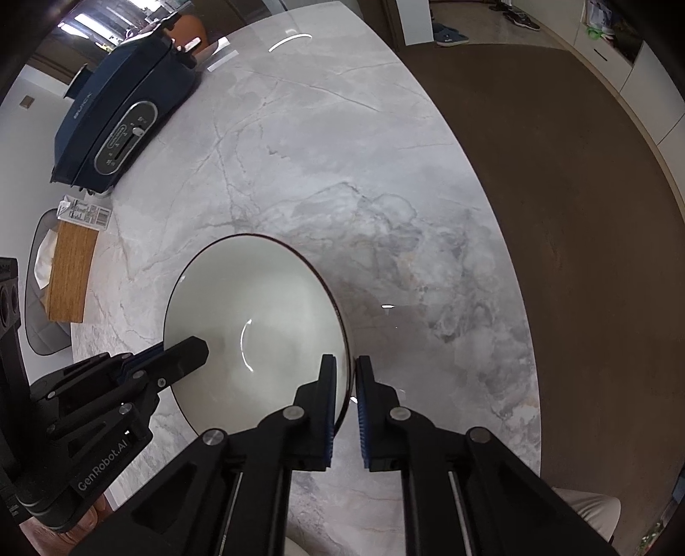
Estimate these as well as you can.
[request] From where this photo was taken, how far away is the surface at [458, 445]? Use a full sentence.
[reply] The distance between the lens and the surface at [458, 445] is 6 cm.
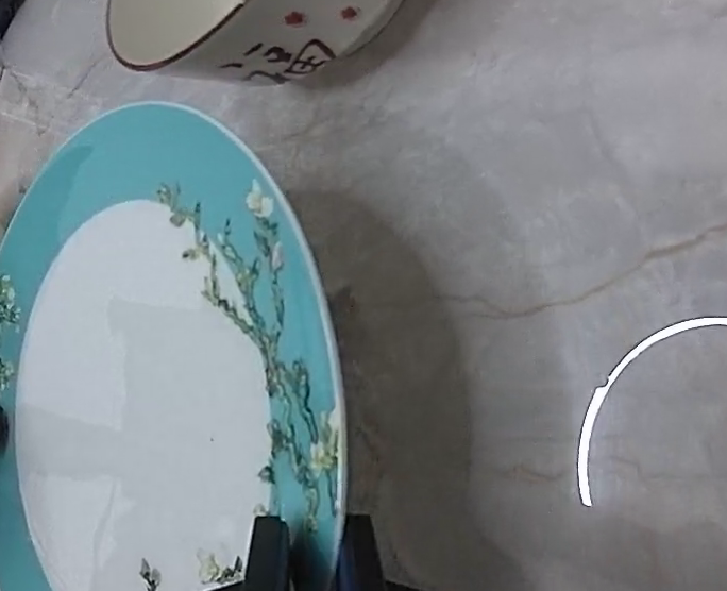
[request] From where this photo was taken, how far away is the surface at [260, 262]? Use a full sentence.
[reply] The distance between the lens and the surface at [260, 262] is 15 cm.
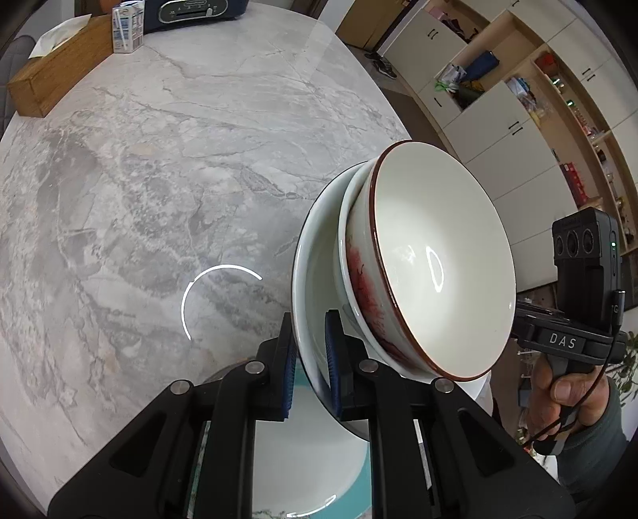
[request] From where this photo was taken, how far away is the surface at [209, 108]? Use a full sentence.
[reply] The distance between the lens and the surface at [209, 108] is 29 cm.
